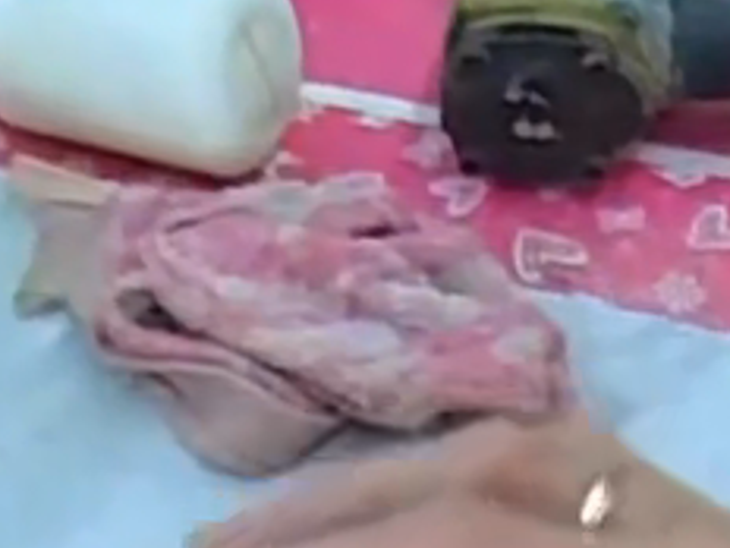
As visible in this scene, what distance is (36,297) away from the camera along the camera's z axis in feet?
1.646

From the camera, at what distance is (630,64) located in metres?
0.525

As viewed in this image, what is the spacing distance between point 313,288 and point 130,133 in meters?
0.126

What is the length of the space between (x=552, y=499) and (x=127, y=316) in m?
0.212

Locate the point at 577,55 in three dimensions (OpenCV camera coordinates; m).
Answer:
(0.062, -0.064, 0.517)

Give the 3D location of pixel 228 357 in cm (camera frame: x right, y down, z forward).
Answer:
(-3.5, 2.1, 45.6)

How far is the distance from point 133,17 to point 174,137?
0.130 ft

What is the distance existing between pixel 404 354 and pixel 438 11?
0.232 m

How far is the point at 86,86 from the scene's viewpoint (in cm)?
56.3

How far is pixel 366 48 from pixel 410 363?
7.91 inches

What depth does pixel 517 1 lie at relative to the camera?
1.719 ft

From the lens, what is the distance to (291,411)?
0.453 m

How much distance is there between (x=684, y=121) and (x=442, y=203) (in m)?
0.082

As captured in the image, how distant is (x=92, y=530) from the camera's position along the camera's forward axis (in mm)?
445

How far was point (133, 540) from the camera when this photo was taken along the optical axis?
440mm

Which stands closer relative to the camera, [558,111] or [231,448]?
[231,448]

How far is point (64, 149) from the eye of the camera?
1.918 feet

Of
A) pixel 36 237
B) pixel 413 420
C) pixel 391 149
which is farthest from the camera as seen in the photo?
pixel 391 149

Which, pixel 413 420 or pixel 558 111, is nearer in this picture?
pixel 413 420

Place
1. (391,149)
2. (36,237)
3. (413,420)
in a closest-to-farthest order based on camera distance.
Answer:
(413,420), (36,237), (391,149)

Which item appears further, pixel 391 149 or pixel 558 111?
pixel 391 149

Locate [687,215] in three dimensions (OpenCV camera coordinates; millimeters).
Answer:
(98, -18, 542)

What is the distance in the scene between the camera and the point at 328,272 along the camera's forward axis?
46.4 cm
